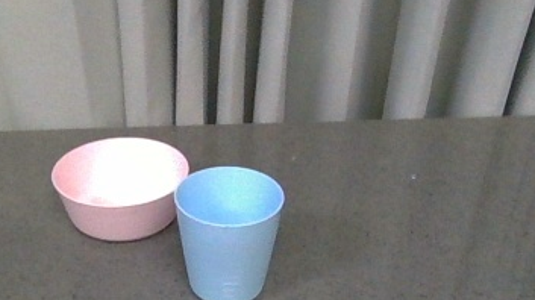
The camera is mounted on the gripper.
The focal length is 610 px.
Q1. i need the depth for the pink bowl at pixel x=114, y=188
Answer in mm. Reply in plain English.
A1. The camera is 576 millimetres from the pink bowl at pixel x=114, y=188.

